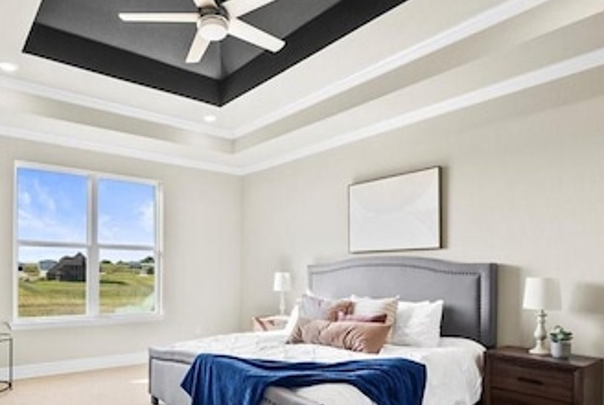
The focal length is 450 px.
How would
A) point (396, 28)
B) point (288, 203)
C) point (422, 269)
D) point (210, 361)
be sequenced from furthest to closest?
point (288, 203), point (422, 269), point (396, 28), point (210, 361)

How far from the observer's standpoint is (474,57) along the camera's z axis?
11.9 ft

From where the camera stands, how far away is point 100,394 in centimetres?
373

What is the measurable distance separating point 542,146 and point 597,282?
3.56 ft

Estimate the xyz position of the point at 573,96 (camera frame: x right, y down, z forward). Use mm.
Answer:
(1874, -696, 3820)

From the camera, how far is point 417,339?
3.72 m

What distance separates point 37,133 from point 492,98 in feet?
14.2

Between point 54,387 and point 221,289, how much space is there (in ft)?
8.68

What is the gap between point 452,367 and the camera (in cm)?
326

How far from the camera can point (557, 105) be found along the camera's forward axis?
3899 millimetres

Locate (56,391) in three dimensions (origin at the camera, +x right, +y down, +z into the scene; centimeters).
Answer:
(-236, 180, 375)

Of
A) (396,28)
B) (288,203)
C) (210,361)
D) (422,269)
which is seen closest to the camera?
(210,361)

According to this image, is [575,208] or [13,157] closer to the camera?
[575,208]

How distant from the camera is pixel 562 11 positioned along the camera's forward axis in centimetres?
328

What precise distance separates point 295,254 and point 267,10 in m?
2.81

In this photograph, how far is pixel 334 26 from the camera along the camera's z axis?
3.80m

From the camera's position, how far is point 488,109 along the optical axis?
4250 mm

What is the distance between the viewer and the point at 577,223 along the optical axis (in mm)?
3682

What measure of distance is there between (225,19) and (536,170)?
8.60 feet

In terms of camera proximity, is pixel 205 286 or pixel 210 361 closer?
pixel 210 361

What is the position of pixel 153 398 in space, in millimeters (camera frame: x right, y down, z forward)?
(-1293, 1703, 3541)

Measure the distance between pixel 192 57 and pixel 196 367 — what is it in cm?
231

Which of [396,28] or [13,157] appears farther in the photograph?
[13,157]
